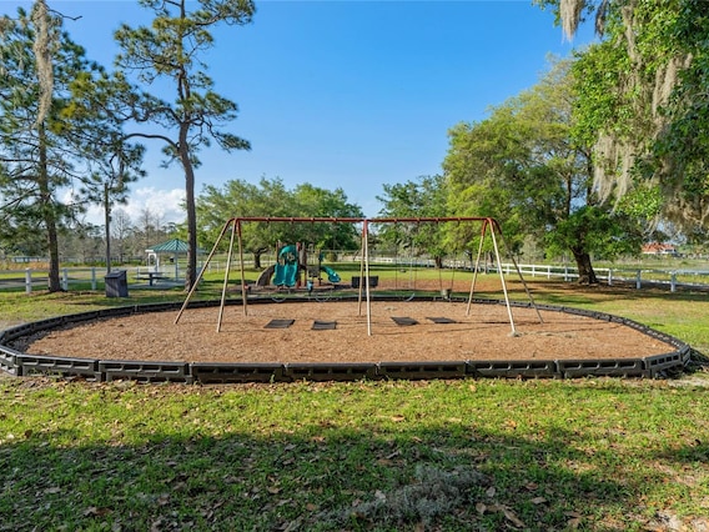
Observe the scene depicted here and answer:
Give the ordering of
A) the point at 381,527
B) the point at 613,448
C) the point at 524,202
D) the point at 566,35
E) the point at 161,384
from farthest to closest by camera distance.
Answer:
1. the point at 524,202
2. the point at 566,35
3. the point at 161,384
4. the point at 613,448
5. the point at 381,527

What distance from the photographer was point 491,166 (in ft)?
56.5

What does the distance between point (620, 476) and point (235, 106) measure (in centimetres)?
1488

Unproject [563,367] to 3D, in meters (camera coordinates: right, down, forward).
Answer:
(2.46, 1.20, 4.83)

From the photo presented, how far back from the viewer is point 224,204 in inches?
1274

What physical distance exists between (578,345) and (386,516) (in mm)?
5012

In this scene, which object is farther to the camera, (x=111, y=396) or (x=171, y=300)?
(x=171, y=300)

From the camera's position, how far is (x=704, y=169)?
703cm

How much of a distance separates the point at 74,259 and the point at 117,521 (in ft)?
216

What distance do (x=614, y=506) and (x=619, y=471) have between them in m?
0.46

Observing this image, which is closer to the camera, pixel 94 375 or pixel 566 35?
pixel 94 375

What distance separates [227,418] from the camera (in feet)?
12.1

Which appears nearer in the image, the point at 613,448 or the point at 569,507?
the point at 569,507

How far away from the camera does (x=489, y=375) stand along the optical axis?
15.8 ft

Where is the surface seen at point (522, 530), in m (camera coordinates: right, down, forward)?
(0.89, 1.39, 2.17)

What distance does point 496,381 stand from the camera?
4.68 meters

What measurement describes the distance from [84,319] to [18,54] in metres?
9.03

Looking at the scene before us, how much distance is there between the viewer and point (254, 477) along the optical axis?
107 inches

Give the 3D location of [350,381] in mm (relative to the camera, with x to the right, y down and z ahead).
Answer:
(-45, 1309, 4721)

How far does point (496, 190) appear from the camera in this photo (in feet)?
53.2

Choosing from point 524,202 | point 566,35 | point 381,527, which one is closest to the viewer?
point 381,527

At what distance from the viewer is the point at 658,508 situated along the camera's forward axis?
7.64ft

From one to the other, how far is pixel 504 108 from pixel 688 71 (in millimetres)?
14975
